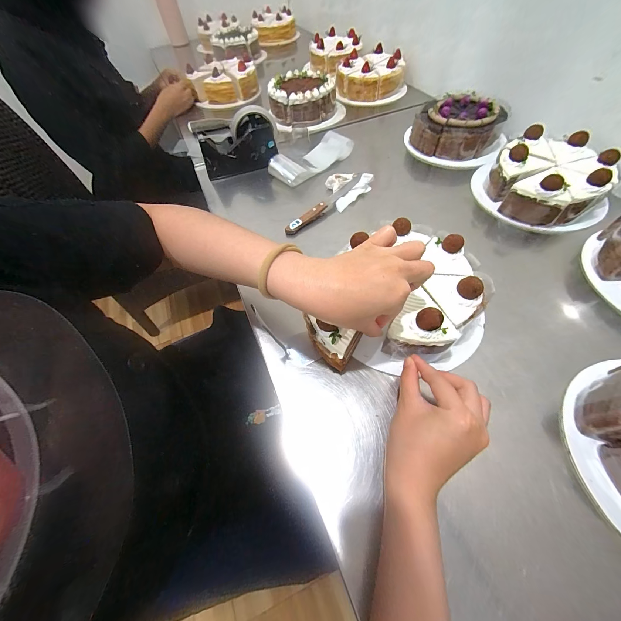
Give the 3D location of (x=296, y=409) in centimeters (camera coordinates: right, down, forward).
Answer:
(-1.7, 12.2, 32.1)

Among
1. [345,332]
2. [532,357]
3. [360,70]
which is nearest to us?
[345,332]

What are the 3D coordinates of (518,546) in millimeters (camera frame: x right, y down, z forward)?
(497, 563, 621)

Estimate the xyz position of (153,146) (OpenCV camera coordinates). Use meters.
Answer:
(-0.449, -0.468, 0.745)

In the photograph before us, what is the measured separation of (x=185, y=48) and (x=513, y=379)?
1.569 meters

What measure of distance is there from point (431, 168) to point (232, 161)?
0.424 metres

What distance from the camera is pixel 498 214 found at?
1.485 feet

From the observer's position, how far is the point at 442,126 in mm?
514

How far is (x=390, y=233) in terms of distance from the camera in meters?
0.250

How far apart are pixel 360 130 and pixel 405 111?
0.506 feet

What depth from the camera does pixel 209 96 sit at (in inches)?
29.38

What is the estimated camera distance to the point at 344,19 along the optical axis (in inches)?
43.67

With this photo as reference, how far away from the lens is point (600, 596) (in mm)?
495

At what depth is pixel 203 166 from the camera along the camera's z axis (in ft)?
1.905

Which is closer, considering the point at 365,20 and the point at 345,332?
the point at 345,332

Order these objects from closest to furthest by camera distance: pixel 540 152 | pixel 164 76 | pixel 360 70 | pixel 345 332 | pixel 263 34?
1. pixel 345 332
2. pixel 540 152
3. pixel 360 70
4. pixel 164 76
5. pixel 263 34

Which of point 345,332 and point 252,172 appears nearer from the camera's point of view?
point 345,332

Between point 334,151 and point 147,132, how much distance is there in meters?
0.526

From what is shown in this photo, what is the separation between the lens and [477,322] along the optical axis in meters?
0.343

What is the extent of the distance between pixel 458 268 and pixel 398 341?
12.9cm

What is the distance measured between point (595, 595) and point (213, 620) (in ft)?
2.915

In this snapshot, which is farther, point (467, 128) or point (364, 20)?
point (364, 20)

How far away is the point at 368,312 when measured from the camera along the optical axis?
0.231 m
